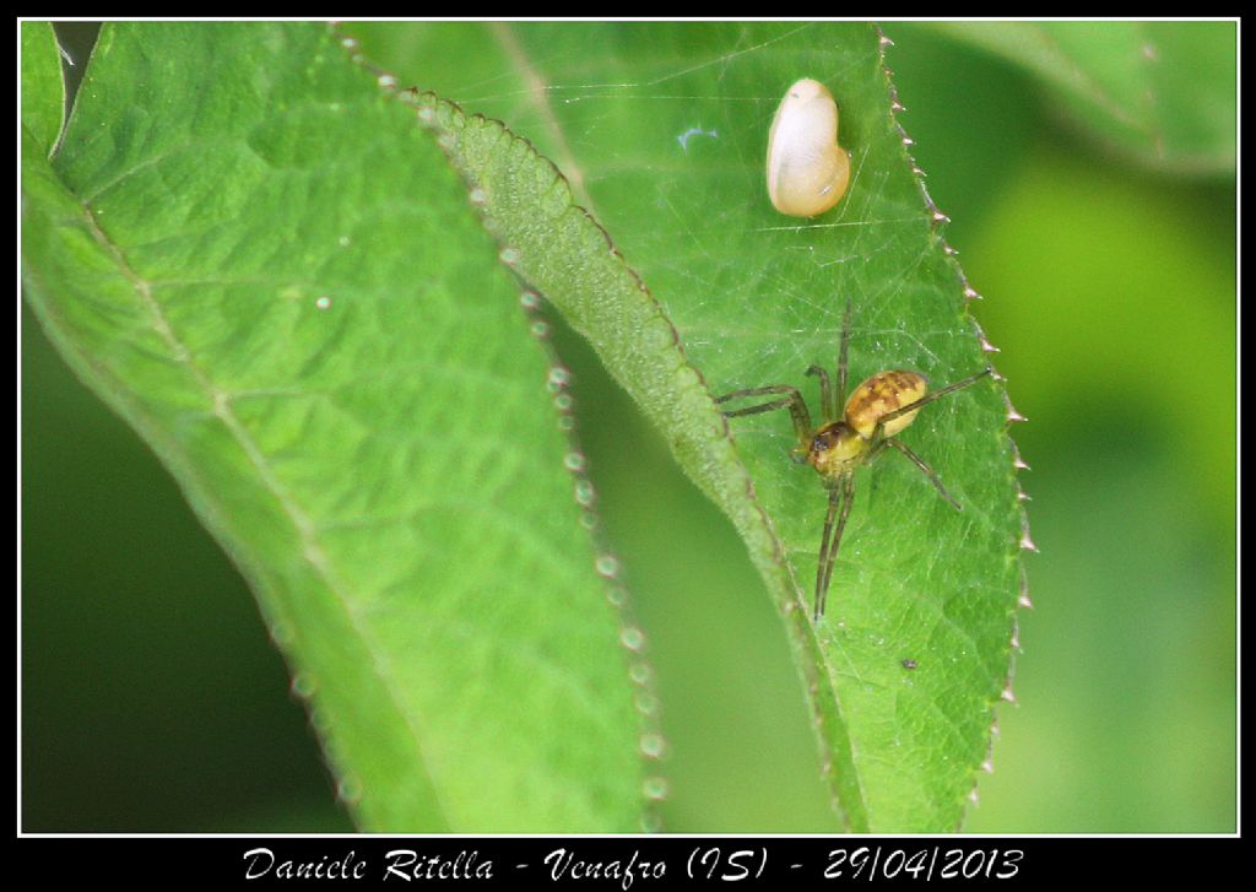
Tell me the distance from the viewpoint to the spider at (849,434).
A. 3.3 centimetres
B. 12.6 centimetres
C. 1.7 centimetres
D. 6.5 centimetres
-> D
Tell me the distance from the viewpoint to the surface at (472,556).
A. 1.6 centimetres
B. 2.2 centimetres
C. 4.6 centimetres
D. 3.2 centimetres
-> C
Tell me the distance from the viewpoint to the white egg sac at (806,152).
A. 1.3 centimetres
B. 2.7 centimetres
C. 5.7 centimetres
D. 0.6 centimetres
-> C
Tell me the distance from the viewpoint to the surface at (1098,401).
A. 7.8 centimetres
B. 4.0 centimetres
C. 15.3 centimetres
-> A
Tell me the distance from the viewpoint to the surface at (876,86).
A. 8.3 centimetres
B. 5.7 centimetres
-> B
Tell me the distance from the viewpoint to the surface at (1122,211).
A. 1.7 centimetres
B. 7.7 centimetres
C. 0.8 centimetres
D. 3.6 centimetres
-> B
